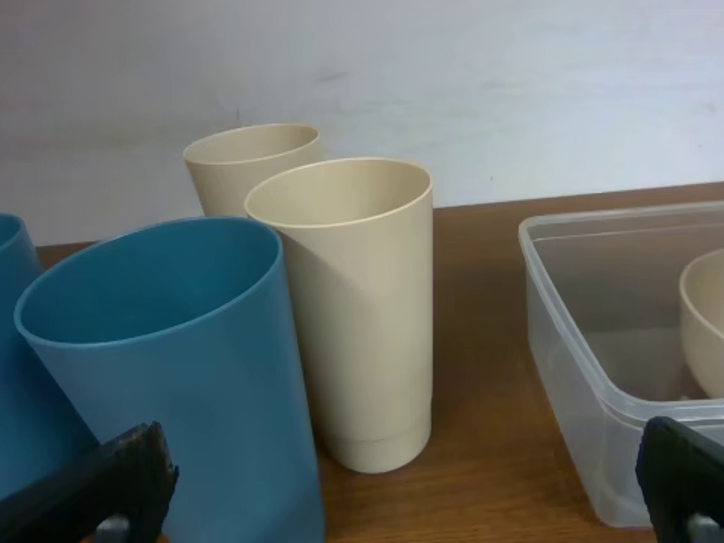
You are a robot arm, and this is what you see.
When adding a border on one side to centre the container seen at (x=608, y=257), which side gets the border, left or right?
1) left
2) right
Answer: 2
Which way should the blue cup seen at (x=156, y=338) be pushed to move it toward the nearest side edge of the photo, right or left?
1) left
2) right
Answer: 1
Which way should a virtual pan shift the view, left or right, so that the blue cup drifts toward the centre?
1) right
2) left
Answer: 2
